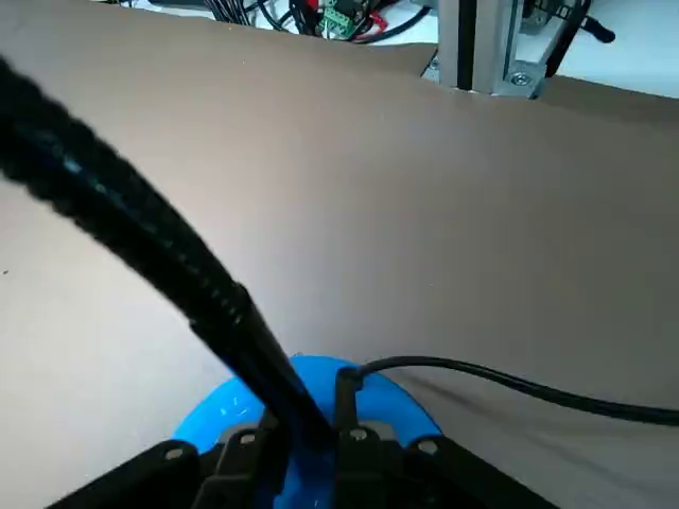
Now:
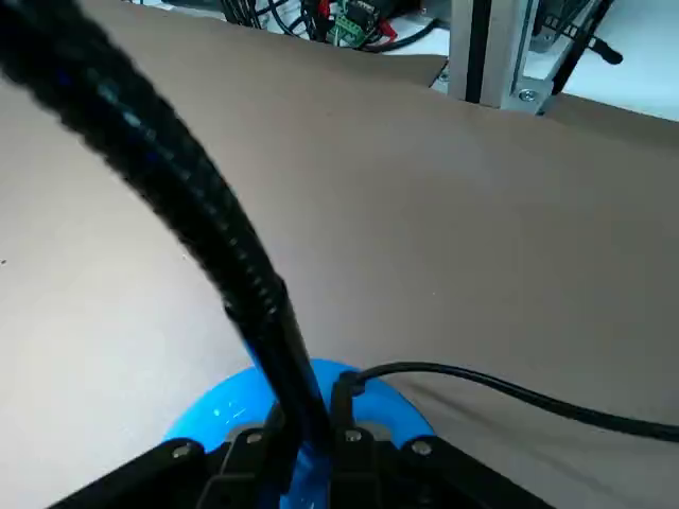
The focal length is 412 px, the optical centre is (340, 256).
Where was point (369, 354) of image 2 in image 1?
[368, 349]
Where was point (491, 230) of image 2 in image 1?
[487, 219]
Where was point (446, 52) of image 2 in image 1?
[435, 40]
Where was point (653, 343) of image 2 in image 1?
[653, 326]
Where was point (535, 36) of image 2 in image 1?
[526, 18]
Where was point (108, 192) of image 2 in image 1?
hidden
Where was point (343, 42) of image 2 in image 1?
[332, 35]
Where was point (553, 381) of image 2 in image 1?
[553, 369]
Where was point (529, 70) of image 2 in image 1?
[522, 53]
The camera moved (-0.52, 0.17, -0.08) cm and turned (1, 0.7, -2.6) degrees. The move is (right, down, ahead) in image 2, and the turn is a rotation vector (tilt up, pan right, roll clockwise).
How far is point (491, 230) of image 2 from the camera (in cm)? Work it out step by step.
In image 1: (487, 219)
Lens distortion: small
Without the rotation = (487, 219) rotated by (-1, -0.7, 2.6) degrees = (483, 233)
Shift in x = 483 − 491 = -8 px, too small to triangulate
Depth by eye ≈ 22.6 cm
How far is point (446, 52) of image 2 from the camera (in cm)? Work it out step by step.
In image 1: (435, 40)
Lens distortion: small
Without the rotation = (435, 40) rotated by (-1, -0.7, 2.6) degrees = (438, 54)
Shift in x = 438 − 446 = -8 px, too small to triangulate
Depth by eye ≈ 34.0 cm
